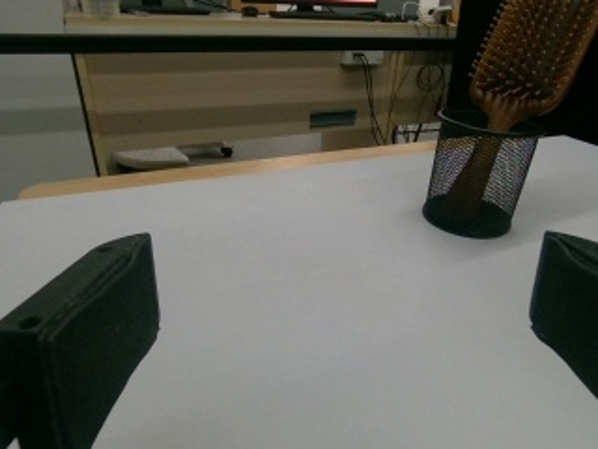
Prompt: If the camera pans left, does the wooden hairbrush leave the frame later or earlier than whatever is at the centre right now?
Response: earlier

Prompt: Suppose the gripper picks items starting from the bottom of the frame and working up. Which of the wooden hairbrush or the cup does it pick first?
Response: the cup

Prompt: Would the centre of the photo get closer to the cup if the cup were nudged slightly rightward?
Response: no

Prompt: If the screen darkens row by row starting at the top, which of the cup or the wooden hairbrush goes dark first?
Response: the wooden hairbrush

